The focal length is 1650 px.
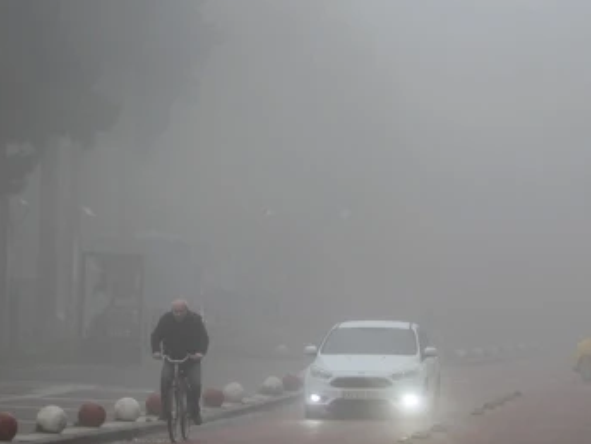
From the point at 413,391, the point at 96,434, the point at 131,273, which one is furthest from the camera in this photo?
the point at 131,273

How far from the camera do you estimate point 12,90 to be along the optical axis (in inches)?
1570

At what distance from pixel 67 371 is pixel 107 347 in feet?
9.94

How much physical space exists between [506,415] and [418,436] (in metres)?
5.22

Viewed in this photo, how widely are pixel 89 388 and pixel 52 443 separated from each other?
13.6m

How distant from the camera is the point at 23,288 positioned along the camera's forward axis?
2161 inches

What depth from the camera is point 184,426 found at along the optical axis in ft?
67.0

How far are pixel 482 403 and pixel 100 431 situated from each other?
35.9 feet

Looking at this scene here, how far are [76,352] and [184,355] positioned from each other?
23.6 m

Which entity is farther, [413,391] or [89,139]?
[89,139]

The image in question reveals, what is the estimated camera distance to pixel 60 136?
4309 centimetres

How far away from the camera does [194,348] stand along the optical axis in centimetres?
2076

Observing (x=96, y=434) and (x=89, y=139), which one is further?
(x=89, y=139)

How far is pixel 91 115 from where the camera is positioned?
42.2 meters

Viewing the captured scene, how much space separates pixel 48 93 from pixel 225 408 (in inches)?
662

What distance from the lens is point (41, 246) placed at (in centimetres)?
5030

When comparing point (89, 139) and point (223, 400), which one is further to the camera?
point (89, 139)

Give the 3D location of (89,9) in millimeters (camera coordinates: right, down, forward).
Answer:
(-5131, -5309, 41908)

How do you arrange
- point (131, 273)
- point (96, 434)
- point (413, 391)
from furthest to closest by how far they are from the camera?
1. point (131, 273)
2. point (413, 391)
3. point (96, 434)

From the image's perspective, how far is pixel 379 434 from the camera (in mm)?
21811

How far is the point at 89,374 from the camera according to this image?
3740 centimetres

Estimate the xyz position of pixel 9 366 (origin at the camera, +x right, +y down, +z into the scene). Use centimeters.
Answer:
(-668, 337, 3891)

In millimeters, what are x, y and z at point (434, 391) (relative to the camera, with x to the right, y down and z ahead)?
(2252, 2756, 26616)
